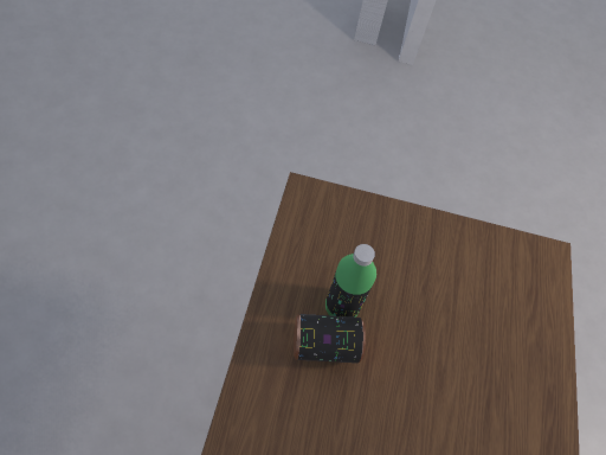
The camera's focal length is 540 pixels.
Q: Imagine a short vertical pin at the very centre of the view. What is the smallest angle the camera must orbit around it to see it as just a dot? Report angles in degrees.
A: 32
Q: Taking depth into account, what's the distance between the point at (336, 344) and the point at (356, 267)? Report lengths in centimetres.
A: 13.5
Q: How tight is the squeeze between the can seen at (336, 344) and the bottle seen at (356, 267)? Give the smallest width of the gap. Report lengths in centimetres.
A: 0.8
